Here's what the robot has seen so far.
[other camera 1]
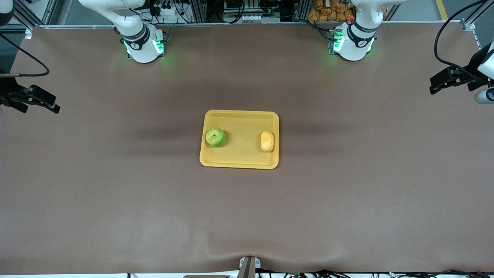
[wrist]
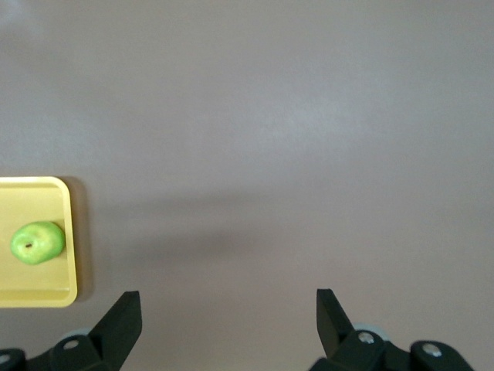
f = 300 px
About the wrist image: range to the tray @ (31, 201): 60.2 cm
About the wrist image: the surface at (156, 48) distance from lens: 55.9 cm
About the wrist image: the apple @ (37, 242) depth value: 54.7 cm
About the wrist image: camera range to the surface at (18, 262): 62.1 cm
